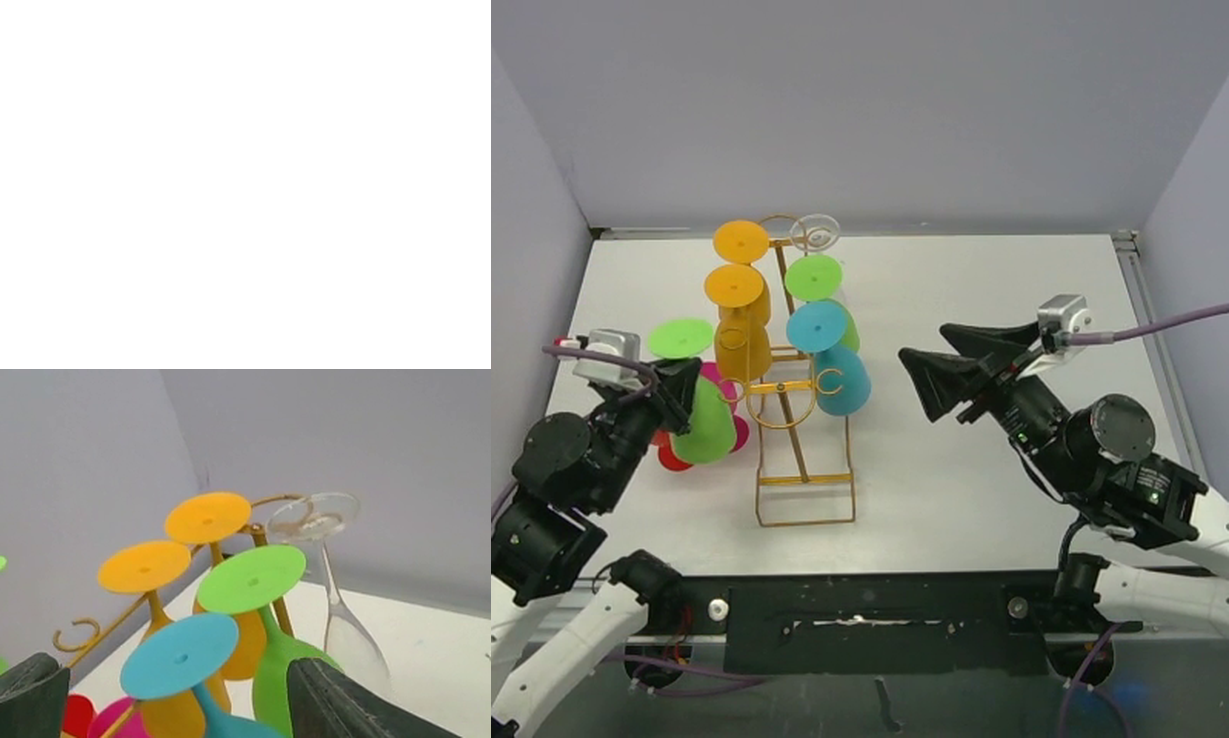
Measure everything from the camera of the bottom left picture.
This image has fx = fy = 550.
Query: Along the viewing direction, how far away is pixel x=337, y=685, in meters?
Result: 0.115 meters
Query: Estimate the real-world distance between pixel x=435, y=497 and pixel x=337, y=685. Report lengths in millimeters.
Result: 704 millimeters
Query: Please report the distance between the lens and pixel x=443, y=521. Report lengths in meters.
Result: 0.784 meters
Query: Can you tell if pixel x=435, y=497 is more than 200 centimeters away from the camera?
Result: no
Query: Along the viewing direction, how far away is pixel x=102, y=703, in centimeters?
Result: 81.3 centimeters
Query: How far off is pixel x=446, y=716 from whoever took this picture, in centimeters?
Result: 65.4 centimeters
